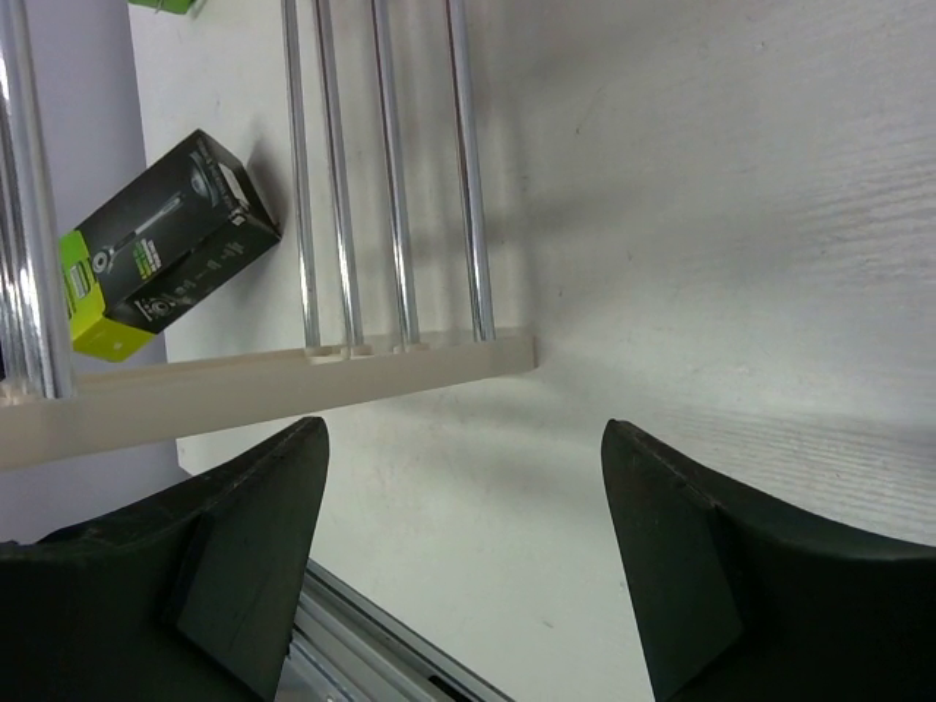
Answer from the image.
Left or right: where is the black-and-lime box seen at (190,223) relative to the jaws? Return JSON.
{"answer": "left"}

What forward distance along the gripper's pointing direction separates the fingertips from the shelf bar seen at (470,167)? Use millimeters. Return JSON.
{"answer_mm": 146}

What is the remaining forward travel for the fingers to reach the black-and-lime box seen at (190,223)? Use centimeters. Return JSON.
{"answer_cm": 27.1}

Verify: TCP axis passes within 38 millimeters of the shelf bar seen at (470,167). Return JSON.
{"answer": true}

